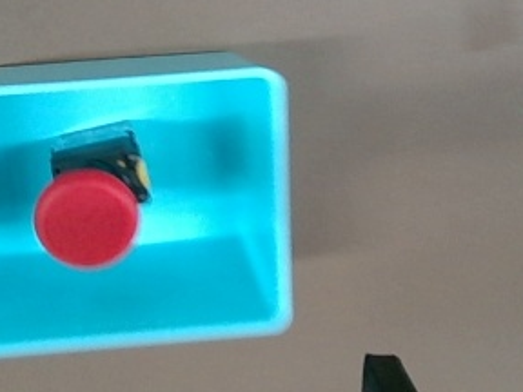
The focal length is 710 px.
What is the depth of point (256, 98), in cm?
27.9
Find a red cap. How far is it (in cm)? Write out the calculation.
Location: (86, 211)
Opposite edges: (35, 218), (138, 218)
Size in pixels = 138 - 35 = 103 px
Actual size ~ 3.7 cm
Distance = focal length * actual size / size in pixels = 710 * 3.7 / 103 = 25.5 cm
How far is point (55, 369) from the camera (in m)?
0.361
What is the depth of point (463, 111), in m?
0.338
